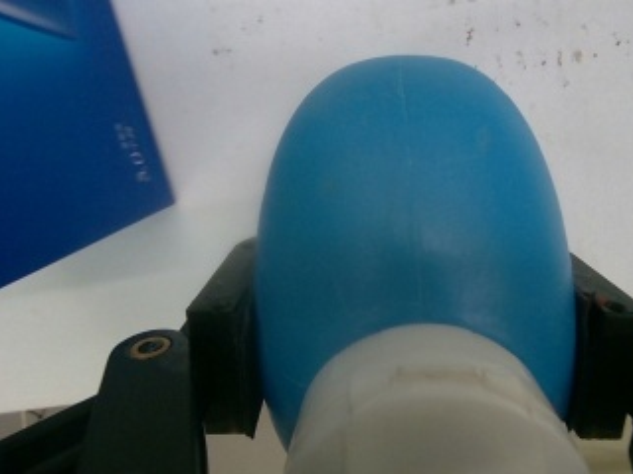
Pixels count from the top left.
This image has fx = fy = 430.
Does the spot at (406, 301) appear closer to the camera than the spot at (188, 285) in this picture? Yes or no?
Yes.
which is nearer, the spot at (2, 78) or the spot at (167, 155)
The spot at (2, 78).
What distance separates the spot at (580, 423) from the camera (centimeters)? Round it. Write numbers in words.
Eight centimetres.
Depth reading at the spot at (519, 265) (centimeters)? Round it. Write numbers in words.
Seven centimetres.
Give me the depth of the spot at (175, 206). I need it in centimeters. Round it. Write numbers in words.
Twenty-eight centimetres.
